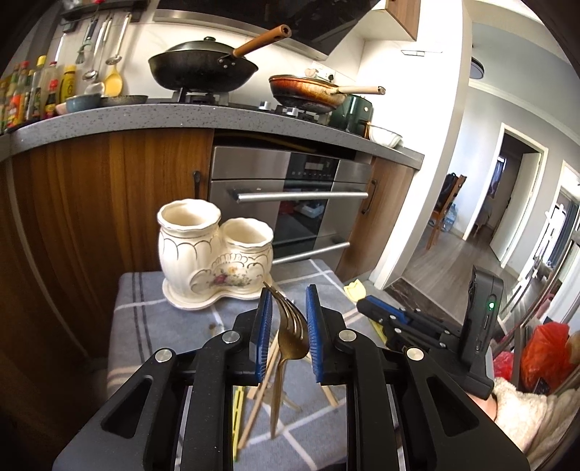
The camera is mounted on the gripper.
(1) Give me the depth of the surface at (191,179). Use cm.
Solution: 42.4 centimetres.
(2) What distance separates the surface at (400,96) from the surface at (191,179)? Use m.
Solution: 1.196 metres.
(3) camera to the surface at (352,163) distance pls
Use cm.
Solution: 69.5 centimetres.
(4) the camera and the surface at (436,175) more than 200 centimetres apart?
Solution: No.
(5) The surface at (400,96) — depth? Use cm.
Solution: 95.4 centimetres.
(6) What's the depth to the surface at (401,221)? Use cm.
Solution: 114.2 centimetres.
